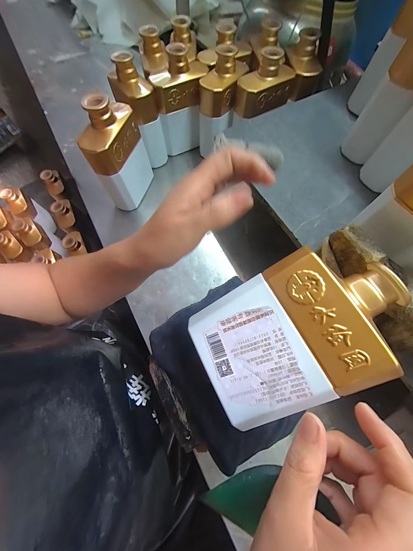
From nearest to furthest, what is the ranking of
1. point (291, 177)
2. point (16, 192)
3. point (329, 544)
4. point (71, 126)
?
point (329, 544) → point (291, 177) → point (71, 126) → point (16, 192)

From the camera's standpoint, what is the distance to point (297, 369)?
158 millimetres

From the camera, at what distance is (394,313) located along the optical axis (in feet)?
0.552

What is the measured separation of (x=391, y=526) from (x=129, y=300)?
35.3 centimetres

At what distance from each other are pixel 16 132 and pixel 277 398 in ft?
5.265

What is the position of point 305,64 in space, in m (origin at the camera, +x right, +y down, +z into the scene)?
(0.188, -0.401, 0.388)

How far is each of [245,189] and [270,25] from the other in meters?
0.460

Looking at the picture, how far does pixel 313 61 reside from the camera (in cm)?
38.8

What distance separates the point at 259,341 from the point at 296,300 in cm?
4.6

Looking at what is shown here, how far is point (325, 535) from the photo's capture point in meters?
0.105

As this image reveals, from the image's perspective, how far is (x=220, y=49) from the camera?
0.344 m

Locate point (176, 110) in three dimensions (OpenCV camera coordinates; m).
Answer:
(-0.059, -0.328, 0.407)

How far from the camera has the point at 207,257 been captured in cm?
39.8

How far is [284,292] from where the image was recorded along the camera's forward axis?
0.553 ft

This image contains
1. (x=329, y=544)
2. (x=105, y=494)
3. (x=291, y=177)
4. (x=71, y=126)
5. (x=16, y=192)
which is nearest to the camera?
(x=329, y=544)

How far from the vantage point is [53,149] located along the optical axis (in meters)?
1.129

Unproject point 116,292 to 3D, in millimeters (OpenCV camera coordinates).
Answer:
(-111, 20, 252)

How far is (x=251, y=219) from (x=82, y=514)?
42.7 centimetres

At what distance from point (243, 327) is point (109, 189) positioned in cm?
35.9

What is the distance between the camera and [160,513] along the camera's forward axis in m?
0.219

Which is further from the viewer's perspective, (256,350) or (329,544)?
(256,350)

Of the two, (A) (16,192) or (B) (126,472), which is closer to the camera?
(B) (126,472)

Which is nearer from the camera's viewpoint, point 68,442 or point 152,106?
point 68,442
